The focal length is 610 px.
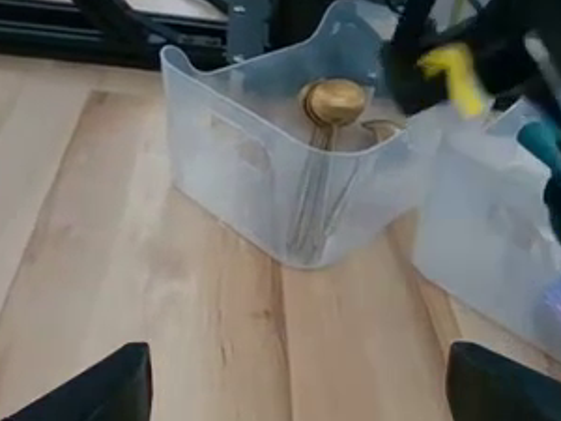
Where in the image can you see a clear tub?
(509, 217)

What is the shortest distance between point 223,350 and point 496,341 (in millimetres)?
143

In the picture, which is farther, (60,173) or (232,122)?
(60,173)

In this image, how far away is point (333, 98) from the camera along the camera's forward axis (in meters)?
0.44

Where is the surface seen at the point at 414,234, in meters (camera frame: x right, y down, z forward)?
(0.082, 0.015, 0.376)

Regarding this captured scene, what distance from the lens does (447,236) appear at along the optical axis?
0.32 metres

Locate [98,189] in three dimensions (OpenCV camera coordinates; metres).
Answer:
(-0.110, -0.012, 0.363)

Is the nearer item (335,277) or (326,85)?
(335,277)

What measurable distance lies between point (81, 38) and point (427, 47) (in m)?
0.29

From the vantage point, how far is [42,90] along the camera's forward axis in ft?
1.46

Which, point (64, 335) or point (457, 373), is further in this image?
point (64, 335)

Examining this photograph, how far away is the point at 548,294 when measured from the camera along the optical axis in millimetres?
288

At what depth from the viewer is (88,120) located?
0.42 meters

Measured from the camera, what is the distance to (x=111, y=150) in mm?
399

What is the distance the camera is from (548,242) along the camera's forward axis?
27.6 cm

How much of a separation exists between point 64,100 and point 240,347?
0.25 meters

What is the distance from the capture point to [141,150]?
404mm

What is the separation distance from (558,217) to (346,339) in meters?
0.11
